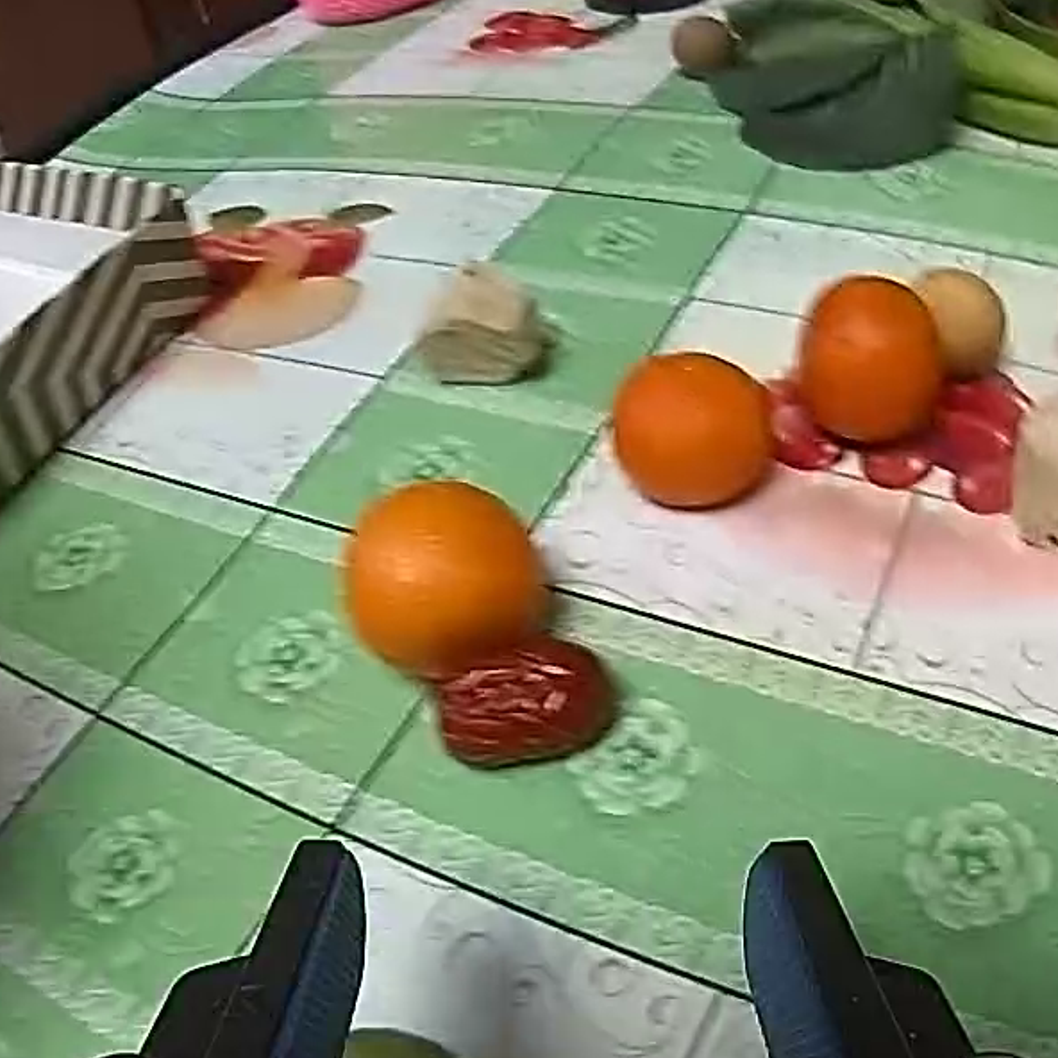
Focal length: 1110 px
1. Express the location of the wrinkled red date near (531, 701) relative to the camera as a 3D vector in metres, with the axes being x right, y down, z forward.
(-0.001, 0.016, 0.171)
